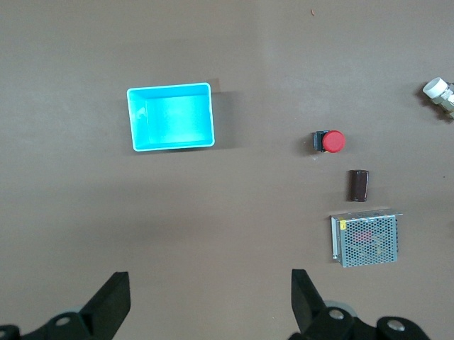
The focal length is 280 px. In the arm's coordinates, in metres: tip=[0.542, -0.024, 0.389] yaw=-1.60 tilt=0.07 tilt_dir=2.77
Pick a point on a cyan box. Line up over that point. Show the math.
Cyan box: at (172, 116)
Spot straight below the gripper: (228, 173)
Error right in the picture ~ -0.110 m
Error up in the picture ~ 0.117 m
Picture right, in the arm's axes = (cos(yaw), sin(yaw)) = (cos(-1.60), sin(-1.60)) = (-0.029, -1.000)
Picture up, in the arm's axes = (-sin(yaw), cos(yaw)) = (1.000, -0.029)
Move = error right * picture right + error up * picture up = -0.110 * (-0.029, -1.000) + 0.117 * (1.000, -0.029) = (0.120, 0.107) m
Target = tip + move = (0.542, -0.024) + (0.120, 0.107) = (0.662, 0.083) m
Length of the move = sqrt(0.120**2 + 0.107**2) = 0.161 m
Lined up already (within 0.02 m)? 0.161 >= 0.02, so no
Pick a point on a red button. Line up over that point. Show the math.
Red button: at (330, 142)
Spot straight below the gripper: (228, 173)
Error right in the picture ~ 0.179 m
Error up in the picture ~ 0.064 m
Picture right, in the arm's axes = (cos(yaw), sin(yaw)) = (cos(-1.60), sin(-1.60)) = (-0.029, -1.000)
Picture up, in the arm's axes = (-sin(yaw), cos(yaw)) = (1.000, -0.029)
Move = error right * picture right + error up * picture up = 0.179 * (-0.029, -1.000) + 0.064 * (1.000, -0.029) = (0.059, -0.181) m
Target = tip + move = (0.542, -0.024) + (0.059, -0.181) = (0.601, -0.205) m
Length of the move = sqrt(0.059**2 + (-0.181)**2) = 0.190 m
Lined up already (within 0.02 m)? 0.190 >= 0.02, so no
